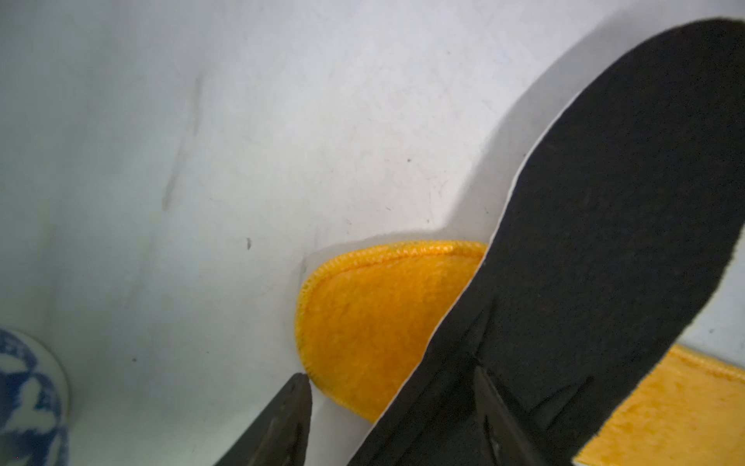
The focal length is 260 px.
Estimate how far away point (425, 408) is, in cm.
9.2
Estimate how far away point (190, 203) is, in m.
0.088
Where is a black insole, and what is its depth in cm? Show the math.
Location: (609, 254)
Opposite edges: (502, 217), (686, 325)
Size in the image = √((686 − 502)² + (325 − 217)²) = 213 px
Physical size ≈ 7.0 cm
Depth = focal length × physical size ÷ size in the image = 260 × 7.0 ÷ 213 = 8.5 cm
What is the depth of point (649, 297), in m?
0.088
